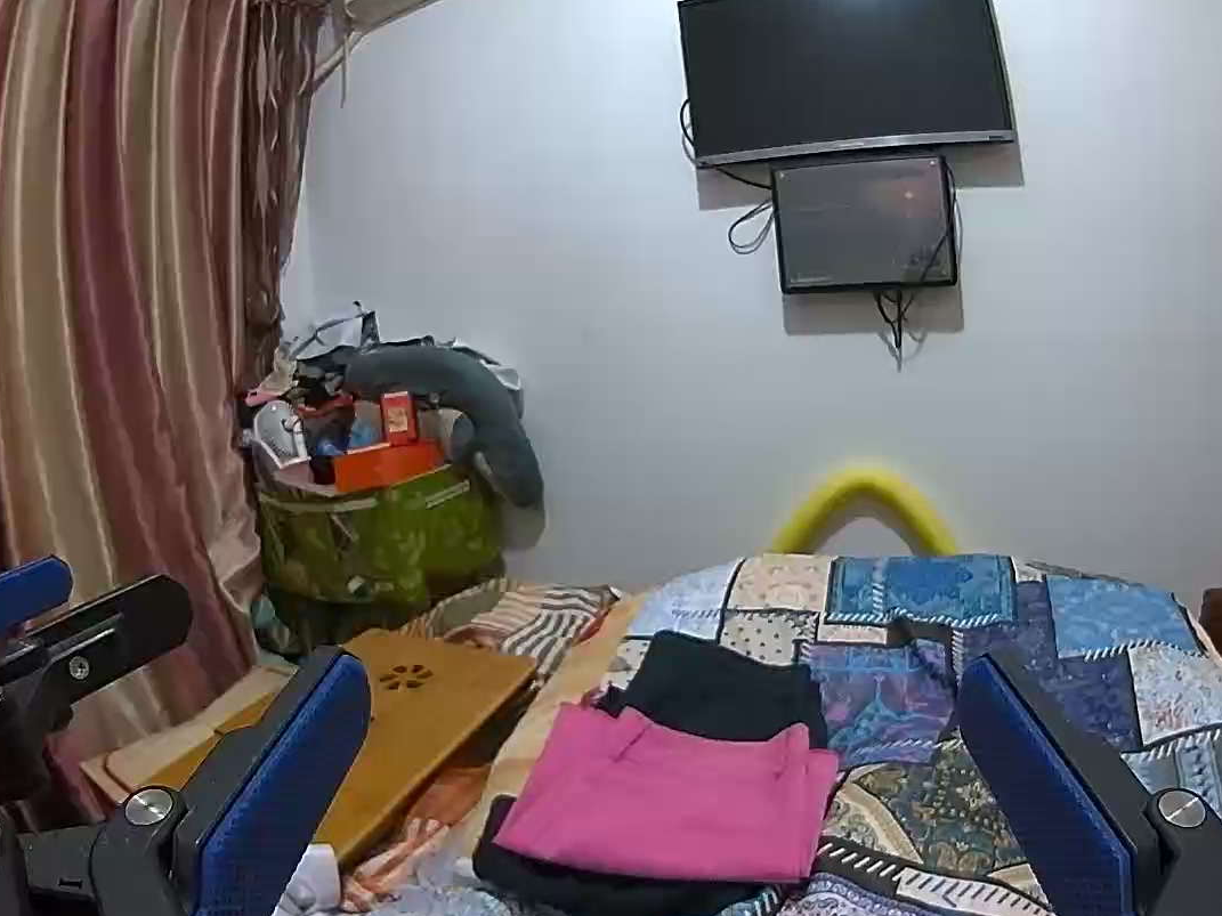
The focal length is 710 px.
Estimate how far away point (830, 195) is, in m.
1.411
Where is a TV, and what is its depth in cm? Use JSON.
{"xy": [887, 59], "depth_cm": 129.0}
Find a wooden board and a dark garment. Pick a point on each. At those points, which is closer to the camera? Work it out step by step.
Wooden board: pixel (437, 692), depth ≈ 87.8 cm
Dark garment: pixel (696, 687), depth ≈ 65.9 cm
Comparison: 65.9 < 87.8
Closer: dark garment
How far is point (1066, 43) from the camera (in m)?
1.182
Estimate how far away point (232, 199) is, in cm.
169.8
